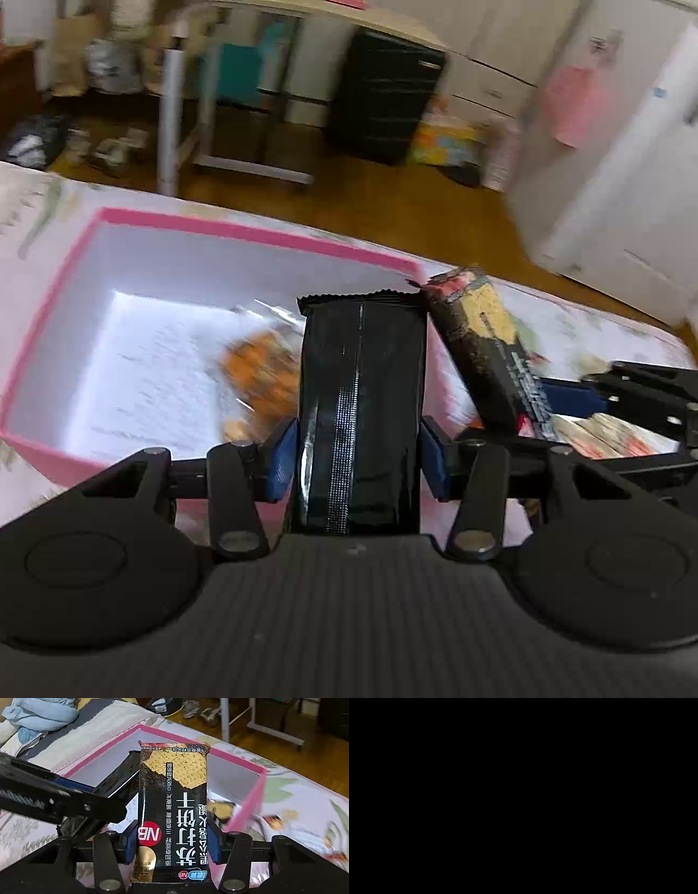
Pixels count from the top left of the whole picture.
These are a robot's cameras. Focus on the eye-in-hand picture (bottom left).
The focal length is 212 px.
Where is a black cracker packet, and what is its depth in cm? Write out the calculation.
Location: (172, 796)
Endpoints: (138, 811), (206, 812)
Span in the image = sqrt((206 - 138)**2 + (812 - 811)**2) = 68 px
Real span ~ 4.4 cm
Distance = focal length * real span / span in the image = 212 * 4.4 / 68 = 13.7 cm
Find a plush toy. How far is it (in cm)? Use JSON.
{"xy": [41, 706], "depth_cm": 74.0}
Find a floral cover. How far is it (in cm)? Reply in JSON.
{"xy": [315, 807], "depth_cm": 32.9}
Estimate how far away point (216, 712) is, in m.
1.41
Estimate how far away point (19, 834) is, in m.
0.42
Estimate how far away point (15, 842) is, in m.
0.40
